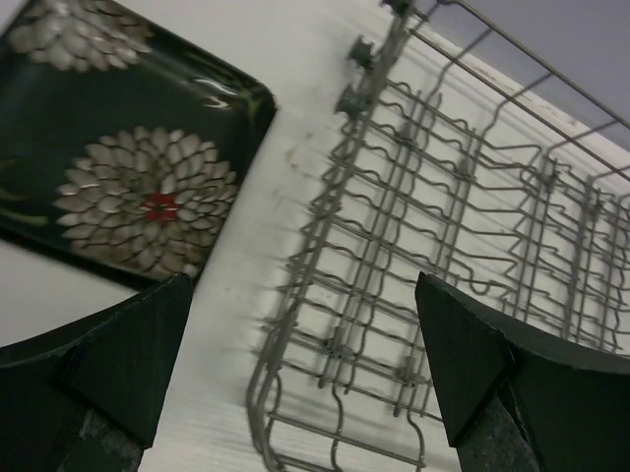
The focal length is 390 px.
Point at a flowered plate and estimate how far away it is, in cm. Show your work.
Location: (132, 132)
Opposite edges: (55, 254), (160, 27)
Size in the image = √((160 − 55)² + (254 − 27)²) = 250 px
Physical size ≈ 20.3 cm
Depth = focal length × physical size ÷ size in the image = 390 × 20.3 ÷ 250 = 31.7 cm
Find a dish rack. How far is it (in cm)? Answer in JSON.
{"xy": [475, 189], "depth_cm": 44.7}
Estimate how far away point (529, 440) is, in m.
0.07
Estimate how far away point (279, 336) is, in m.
0.33
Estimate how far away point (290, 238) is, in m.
0.36
